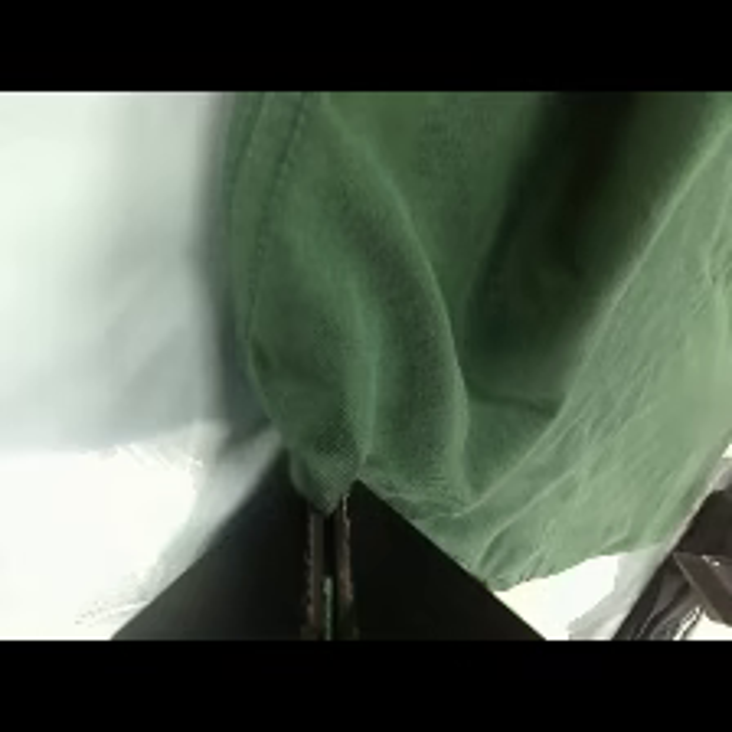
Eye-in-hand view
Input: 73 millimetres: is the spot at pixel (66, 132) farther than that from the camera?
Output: yep
